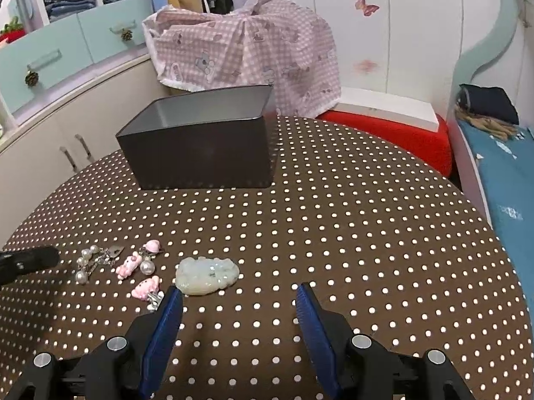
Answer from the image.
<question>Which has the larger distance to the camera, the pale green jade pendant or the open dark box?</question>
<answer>The open dark box</answer>
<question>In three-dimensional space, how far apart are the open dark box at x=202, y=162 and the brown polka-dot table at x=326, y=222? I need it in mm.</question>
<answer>117 mm</answer>
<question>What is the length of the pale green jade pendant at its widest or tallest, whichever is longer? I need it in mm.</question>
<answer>43 mm</answer>
